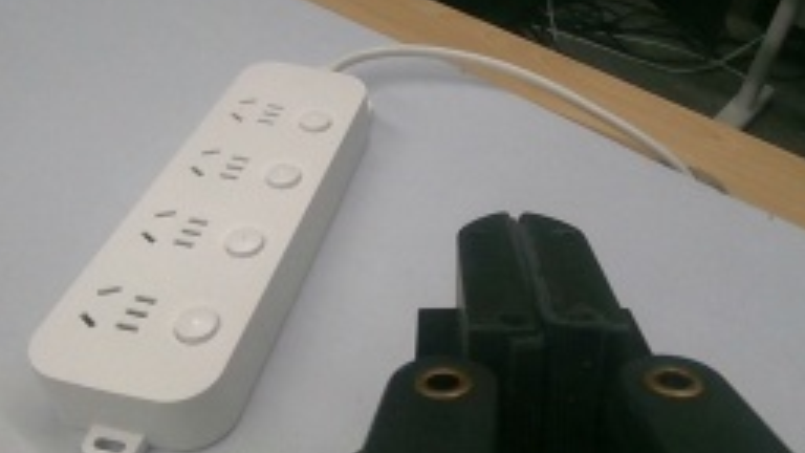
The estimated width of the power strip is 7.7 cm.
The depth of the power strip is 23.5 cm.
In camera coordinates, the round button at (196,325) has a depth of 23.9 cm.
